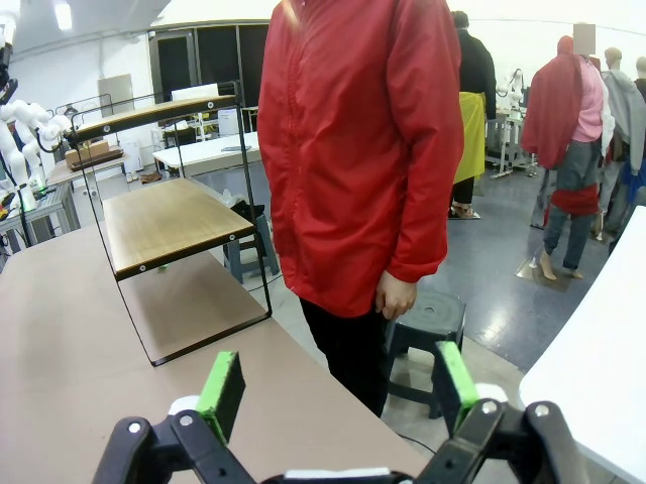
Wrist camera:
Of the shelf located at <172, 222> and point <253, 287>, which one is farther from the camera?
point <253, 287>
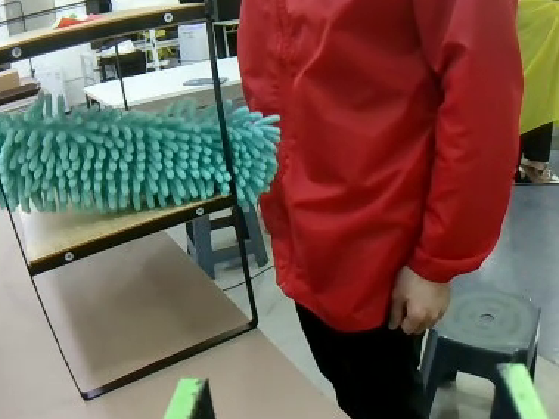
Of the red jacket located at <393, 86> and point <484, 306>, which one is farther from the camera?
point <484, 306>
